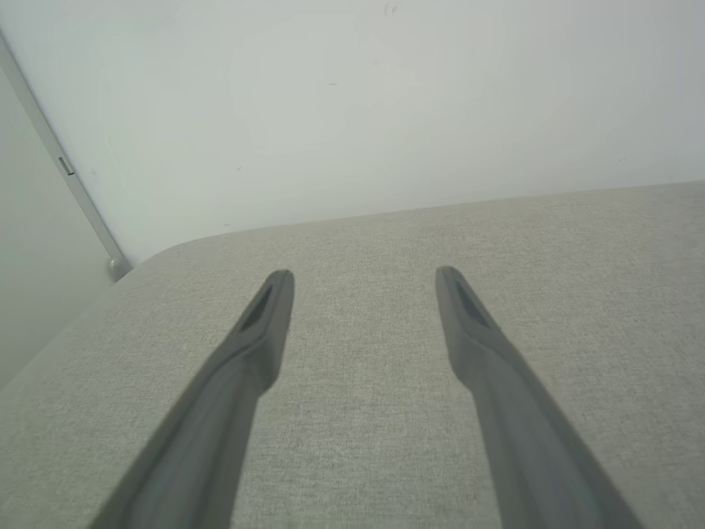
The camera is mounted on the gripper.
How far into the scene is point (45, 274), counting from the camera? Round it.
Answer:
69 centimeters.
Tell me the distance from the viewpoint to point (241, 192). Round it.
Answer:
73 centimeters.
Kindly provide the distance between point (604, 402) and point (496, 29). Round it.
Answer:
53 centimeters.
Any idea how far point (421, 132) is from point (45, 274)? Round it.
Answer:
74 centimeters.
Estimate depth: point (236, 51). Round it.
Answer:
58 centimeters.
